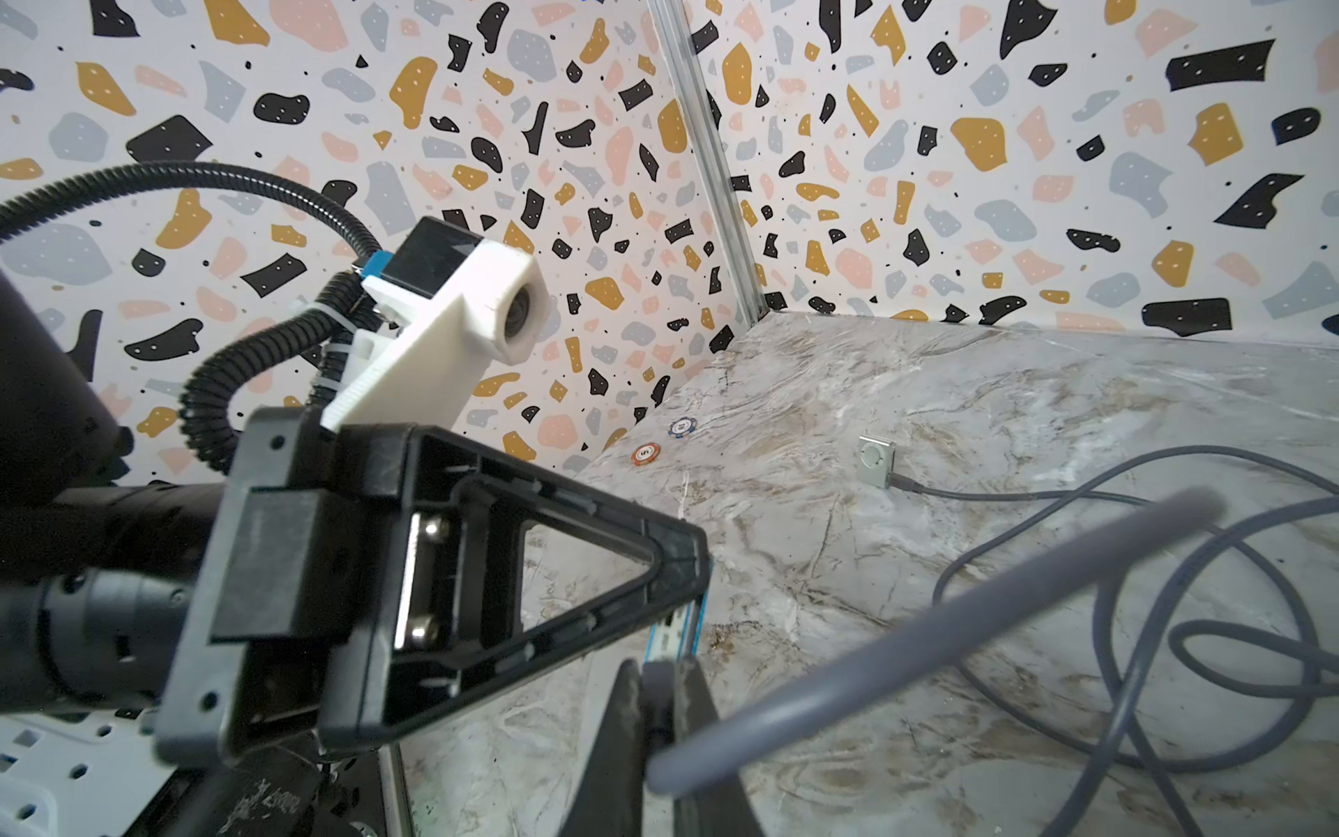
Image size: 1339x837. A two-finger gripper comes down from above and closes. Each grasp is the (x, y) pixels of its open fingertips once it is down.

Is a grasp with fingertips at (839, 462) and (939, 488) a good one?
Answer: Yes

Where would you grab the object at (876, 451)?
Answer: [[879, 494], [904, 455]]

